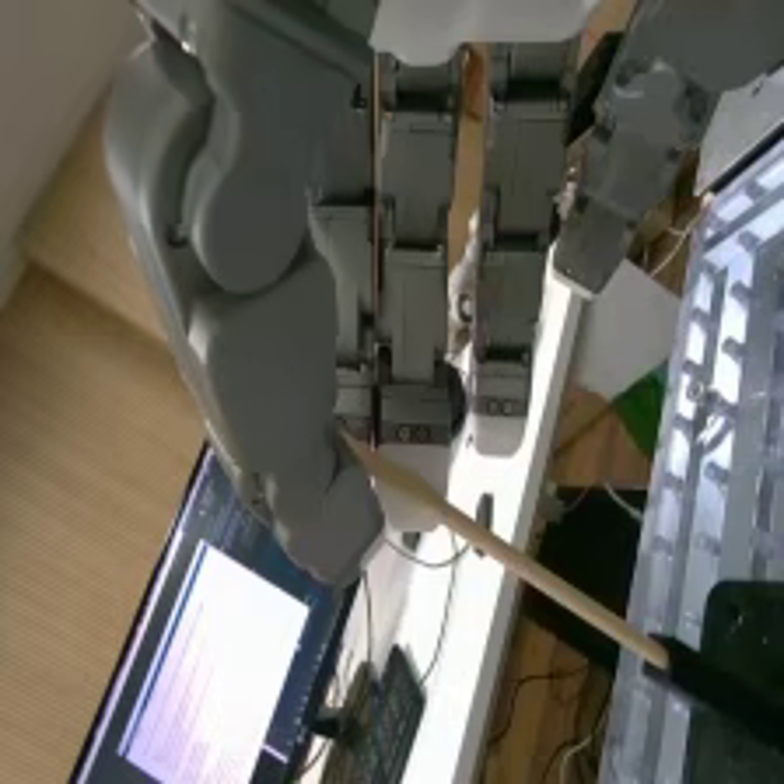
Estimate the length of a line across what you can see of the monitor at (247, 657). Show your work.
True size ≈ 32.4 cm
Opposite edges: (137, 613), (322, 688)
Apparent size = √((322 - 137)² + (688 - 613)²) = 200 px
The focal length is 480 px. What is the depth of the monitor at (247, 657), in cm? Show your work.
Distance = focal length × true size / apparent size = 480 × 32.4 / 200 = 77.8 cm
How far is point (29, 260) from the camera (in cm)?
235.5
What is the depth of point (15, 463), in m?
2.26
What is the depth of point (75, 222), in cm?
230.8
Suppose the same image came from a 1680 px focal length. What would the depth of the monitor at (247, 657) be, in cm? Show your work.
Distance = focal length × true size / apparent size = 1680 × 32.4 / 200 = 272.2 cm
